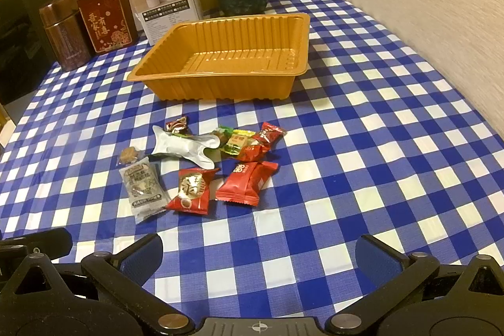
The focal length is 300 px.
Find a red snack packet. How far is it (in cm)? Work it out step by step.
Location: (193, 196)
Edge pixels: (186, 212), (197, 168)
Apparent size = √((197 - 186)² + (212 - 168)²) = 45 px
Actual size ≈ 5.0 cm
Depth = focal length · actual size / apparent size = 300 · 5.0 / 45 = 33.3 cm
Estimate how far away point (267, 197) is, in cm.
32.3
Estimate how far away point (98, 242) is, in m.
0.306
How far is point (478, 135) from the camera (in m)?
0.339
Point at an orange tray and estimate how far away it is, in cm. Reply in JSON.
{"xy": [245, 57], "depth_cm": 53.2}
